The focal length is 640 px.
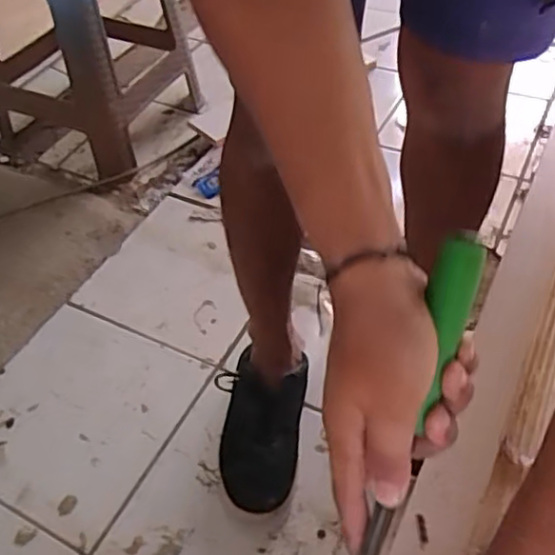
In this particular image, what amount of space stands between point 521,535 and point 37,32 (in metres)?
1.45

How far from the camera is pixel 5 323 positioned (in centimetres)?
105.7

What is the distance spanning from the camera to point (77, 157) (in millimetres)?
1389

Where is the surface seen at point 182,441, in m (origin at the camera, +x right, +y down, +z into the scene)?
(-0.131, 0.221, 0.888)

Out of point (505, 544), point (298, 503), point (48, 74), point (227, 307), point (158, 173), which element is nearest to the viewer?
point (505, 544)

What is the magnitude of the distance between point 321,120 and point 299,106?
0.01m

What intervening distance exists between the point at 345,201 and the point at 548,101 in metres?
1.20

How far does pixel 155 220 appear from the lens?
3.947 feet

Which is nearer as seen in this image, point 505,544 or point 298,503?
point 505,544

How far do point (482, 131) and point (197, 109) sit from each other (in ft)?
3.14

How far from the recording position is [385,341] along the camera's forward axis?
320 mm

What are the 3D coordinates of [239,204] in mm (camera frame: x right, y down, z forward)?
(-46, -88, 753)

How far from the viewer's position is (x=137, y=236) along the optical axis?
1.17 m

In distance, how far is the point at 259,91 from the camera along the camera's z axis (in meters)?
0.35

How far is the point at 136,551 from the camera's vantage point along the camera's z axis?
794mm

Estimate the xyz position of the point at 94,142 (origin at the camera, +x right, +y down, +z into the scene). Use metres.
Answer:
(-0.376, -0.279, 1.280)

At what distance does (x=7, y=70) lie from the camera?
4.375 feet

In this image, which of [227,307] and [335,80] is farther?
[227,307]

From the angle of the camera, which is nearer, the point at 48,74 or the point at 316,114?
the point at 316,114

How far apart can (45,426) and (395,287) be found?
29.05 inches

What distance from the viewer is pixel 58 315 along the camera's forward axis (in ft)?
3.46

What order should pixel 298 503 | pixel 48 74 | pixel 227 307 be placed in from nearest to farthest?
pixel 298 503, pixel 227 307, pixel 48 74

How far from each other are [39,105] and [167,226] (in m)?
0.49
